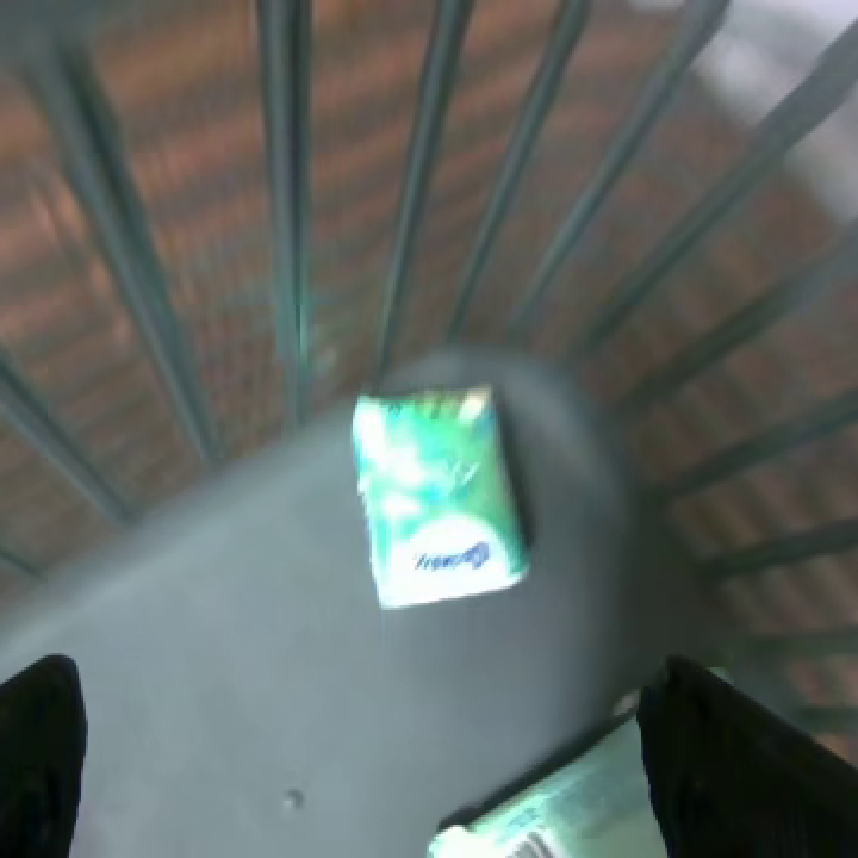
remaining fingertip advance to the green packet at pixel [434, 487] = 17.6 cm
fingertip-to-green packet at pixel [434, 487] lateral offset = 2.8 cm right
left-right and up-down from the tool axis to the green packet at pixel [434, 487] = 2.8 cm right / 7.2 cm down
